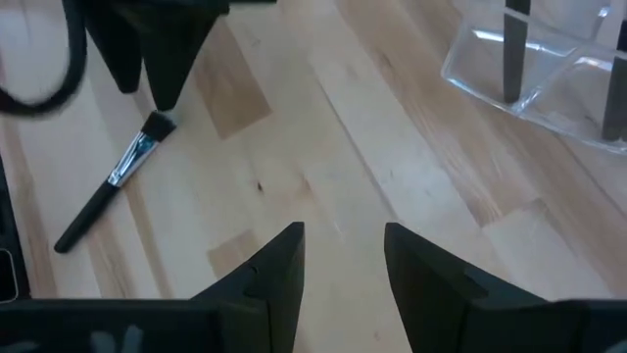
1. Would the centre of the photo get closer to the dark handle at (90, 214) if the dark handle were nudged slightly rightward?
Yes
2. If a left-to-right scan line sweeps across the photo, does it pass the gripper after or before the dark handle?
After
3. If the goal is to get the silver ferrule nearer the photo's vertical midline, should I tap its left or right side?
Left
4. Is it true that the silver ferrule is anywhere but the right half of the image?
Yes
